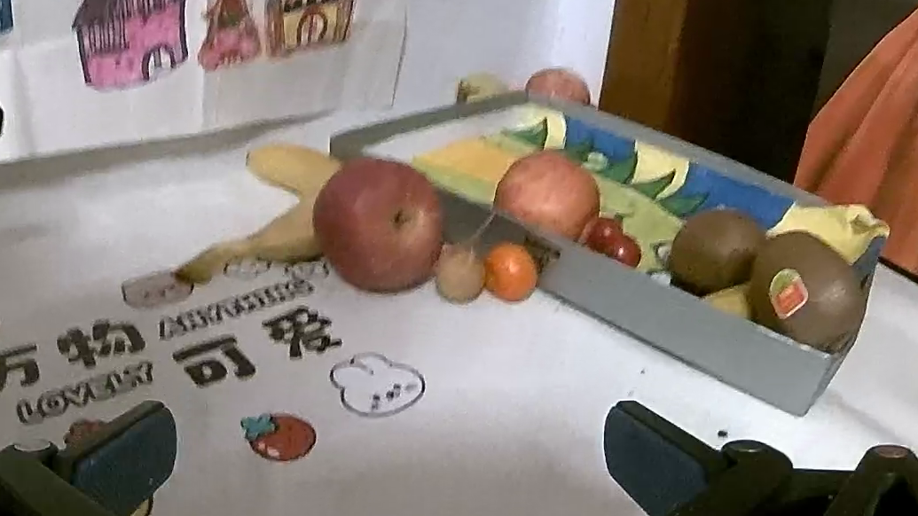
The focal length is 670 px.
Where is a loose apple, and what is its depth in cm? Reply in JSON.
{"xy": [380, 223], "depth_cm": 32.7}
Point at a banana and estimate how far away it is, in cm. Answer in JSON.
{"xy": [264, 240], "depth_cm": 36.6}
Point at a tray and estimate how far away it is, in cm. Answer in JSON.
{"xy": [692, 324], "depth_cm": 30.0}
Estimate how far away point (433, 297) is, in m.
0.356
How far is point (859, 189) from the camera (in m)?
0.653
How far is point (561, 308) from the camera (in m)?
0.354
